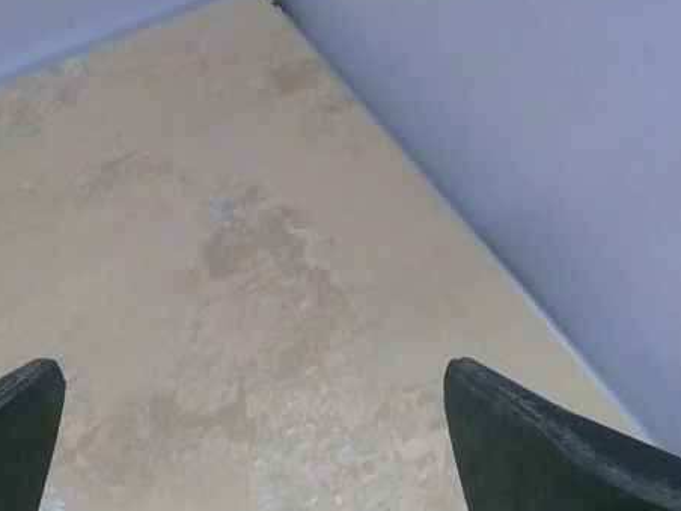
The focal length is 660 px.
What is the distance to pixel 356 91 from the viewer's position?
2.019ft

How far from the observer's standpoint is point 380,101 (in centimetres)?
57.8

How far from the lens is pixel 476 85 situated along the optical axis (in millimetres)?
446

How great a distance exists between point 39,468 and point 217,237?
0.383m

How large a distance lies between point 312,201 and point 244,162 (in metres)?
0.072

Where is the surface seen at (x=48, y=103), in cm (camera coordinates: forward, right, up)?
(59.3, -27.3, 14.3)

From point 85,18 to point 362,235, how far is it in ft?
1.246

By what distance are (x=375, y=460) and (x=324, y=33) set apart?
406 millimetres

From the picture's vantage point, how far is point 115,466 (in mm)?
397

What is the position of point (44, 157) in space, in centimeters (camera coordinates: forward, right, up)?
(55.4, -26.0, 8.7)

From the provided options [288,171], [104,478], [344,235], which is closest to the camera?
[104,478]

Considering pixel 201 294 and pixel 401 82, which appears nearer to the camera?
pixel 201 294

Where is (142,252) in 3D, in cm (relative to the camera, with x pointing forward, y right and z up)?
(49.5, -15.4, 0.3)

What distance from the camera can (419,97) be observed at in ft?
1.704

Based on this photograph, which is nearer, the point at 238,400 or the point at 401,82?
the point at 238,400

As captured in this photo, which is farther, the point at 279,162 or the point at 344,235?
the point at 279,162

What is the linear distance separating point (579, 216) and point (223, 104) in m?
0.324

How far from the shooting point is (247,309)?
46.4 centimetres

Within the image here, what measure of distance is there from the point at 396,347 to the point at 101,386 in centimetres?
20.4

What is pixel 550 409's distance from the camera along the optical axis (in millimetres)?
113

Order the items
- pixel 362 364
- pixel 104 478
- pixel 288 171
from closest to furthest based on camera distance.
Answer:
pixel 104 478 < pixel 362 364 < pixel 288 171

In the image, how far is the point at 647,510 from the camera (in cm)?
7.5

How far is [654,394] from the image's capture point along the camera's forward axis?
0.405m
